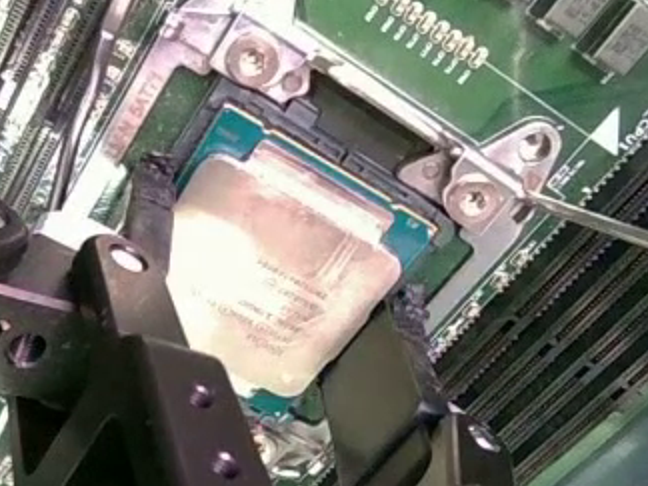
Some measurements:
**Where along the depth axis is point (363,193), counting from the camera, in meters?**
0.142 m, roughly.

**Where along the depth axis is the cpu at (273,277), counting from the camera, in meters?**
0.143 m, roughly.

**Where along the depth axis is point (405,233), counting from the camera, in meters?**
0.149 m, roughly.

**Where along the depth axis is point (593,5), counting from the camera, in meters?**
0.133 m, roughly.

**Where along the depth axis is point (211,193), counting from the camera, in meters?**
0.136 m, roughly.

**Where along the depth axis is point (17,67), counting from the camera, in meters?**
0.131 m, roughly.

